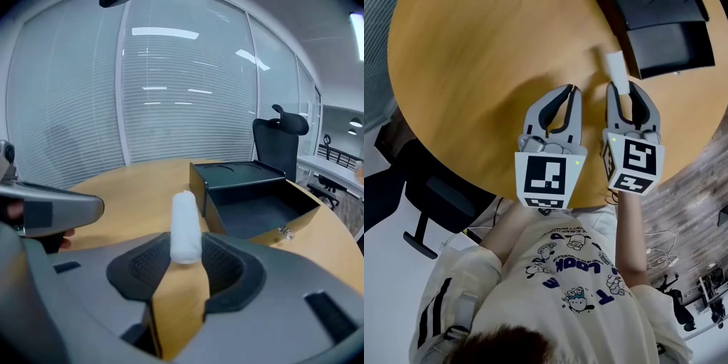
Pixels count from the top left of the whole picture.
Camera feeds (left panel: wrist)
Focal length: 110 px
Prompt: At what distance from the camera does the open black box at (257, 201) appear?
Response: Approximately 235 mm.

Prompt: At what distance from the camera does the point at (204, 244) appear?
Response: Approximately 97 mm.

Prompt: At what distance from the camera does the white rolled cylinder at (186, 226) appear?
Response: Approximately 112 mm.

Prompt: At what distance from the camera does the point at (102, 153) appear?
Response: Approximately 560 mm.

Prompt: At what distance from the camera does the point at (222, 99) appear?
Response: Approximately 631 mm.

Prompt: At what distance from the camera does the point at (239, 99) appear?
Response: Approximately 658 mm.

